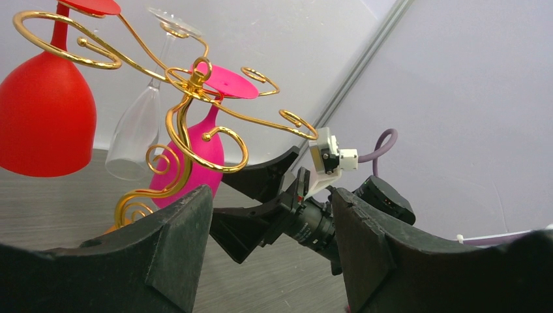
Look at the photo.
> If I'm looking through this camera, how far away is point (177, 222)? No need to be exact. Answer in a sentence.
The depth of point (177, 222) is 96 millimeters.
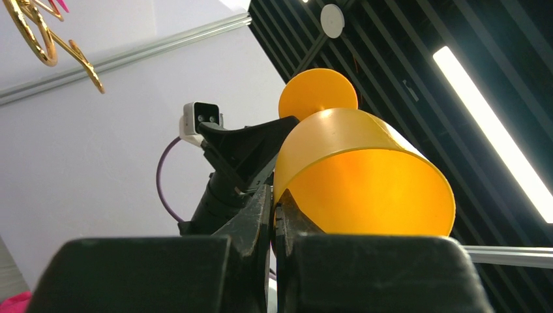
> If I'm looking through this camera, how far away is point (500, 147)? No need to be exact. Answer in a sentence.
The depth of point (500, 147) is 1532 millimeters.
